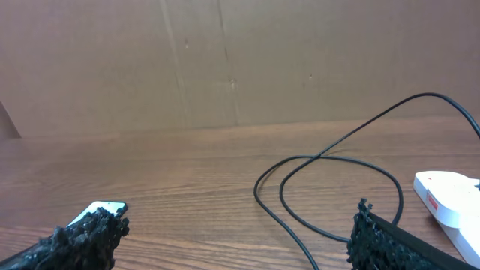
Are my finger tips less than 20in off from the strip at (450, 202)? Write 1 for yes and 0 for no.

1

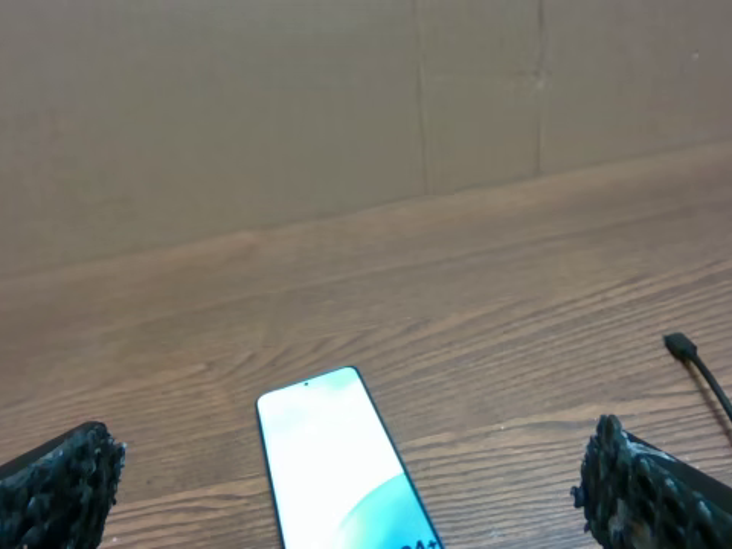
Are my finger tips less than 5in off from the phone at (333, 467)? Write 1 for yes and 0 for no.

0

